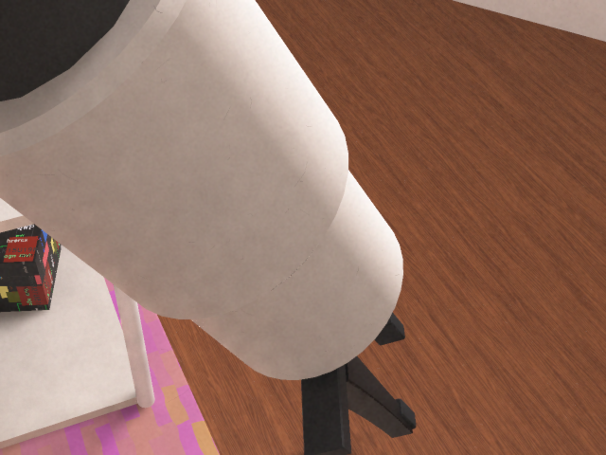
What is the depth value of point column 446, row 9? No need to be exact.
approximately 316 cm
Does point column 55, row 391 lie beyond 40 cm of the camera? Reply YES or NO.
YES
Could you estimate how far point column 12, row 126 is from the camera? No need to be exact.
approximately 16 cm
what depth is point column 6, row 354 at
No need to be exact.
approximately 79 cm
Depth estimate for point column 112, row 306, please. No need to be exact.
approximately 84 cm
Report the depth value at point column 197, row 337. No need to be exact.
approximately 201 cm
Say the depth of point column 422, row 17. No need to be exact.
approximately 312 cm
